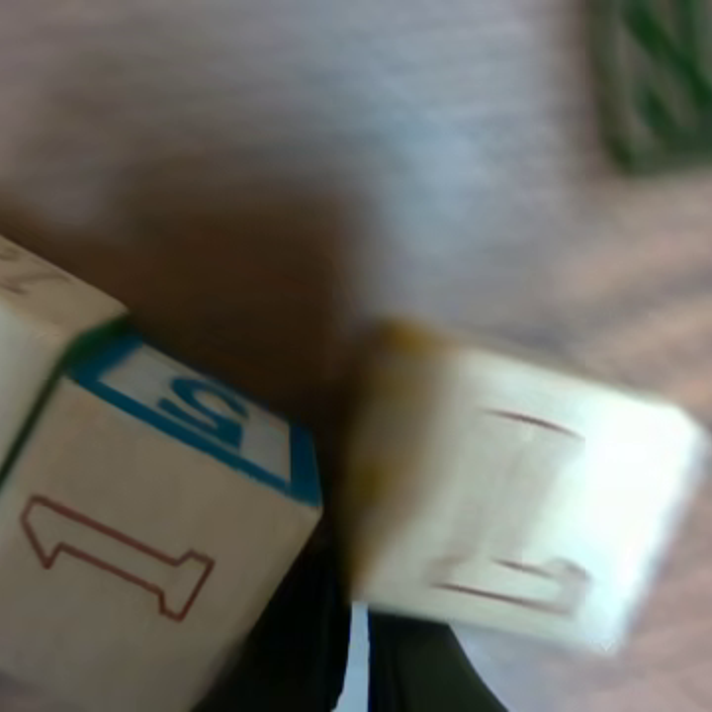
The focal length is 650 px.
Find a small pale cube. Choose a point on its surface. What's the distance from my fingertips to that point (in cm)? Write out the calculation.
Where the fingertips would meet: pixel (327, 584), depth ≈ 9.5 cm
Small pale cube: pixel (155, 515), depth ≈ 6.1 cm
Forward = object depth - fingertip depth = 6.1 - 9.5 = -3.4 cm
Right of the fingertips ≈ -1.6 cm
Down from the fingertips ≈ -1.9 cm
Total distance = √(forward² + right² + down²) = √((-3.4)² + (-1.6)² + (-1.9)²) = 4.2 cm
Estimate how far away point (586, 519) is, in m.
0.06
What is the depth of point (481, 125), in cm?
8.7
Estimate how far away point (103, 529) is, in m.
0.06
